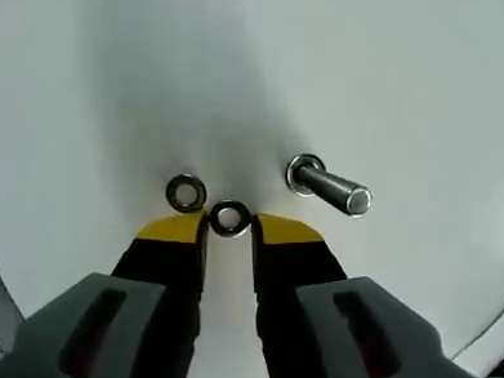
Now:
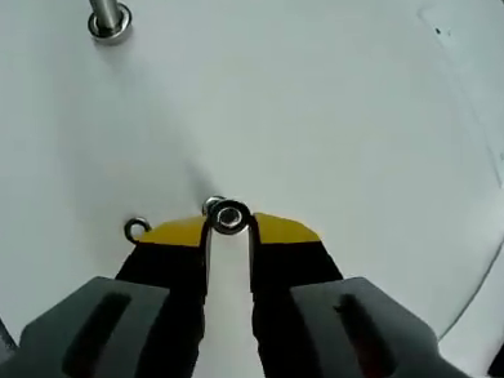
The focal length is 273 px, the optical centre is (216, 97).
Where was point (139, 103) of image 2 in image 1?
[208, 9]
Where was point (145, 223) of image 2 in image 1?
[195, 183]
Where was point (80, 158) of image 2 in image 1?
[114, 81]
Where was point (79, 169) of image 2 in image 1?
[110, 97]
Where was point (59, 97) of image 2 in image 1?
out of view
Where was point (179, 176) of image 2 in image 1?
[257, 119]
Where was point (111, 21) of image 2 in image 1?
out of view
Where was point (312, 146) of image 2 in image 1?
[426, 102]
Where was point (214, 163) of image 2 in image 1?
[308, 105]
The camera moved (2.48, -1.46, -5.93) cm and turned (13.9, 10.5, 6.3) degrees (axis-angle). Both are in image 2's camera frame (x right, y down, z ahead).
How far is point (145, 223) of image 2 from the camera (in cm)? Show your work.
Match in image 1: (195, 183)
Lens distortion: too large to triangulate
Estimated depth ≈ 16.8 cm
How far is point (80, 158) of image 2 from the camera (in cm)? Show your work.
Match in image 1: (114, 81)
Lens distortion: too large to triangulate
Estimated depth ≈ 17.8 cm
